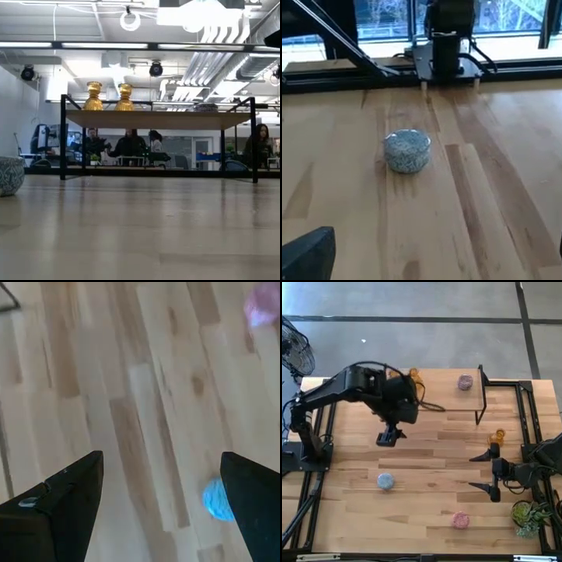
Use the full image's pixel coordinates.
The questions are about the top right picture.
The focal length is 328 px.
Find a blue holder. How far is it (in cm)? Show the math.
Location: (407, 151)
Edges: (383, 151), (431, 151)
Apparent span = 431 - 383 = 48 px
Actual span: about 6.3 cm
Depth = focal length * actual span / apparent span = 328 * 6.3 / 48 = 43.1 cm
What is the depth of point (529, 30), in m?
3.308
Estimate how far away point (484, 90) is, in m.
0.644
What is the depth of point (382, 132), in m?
0.528
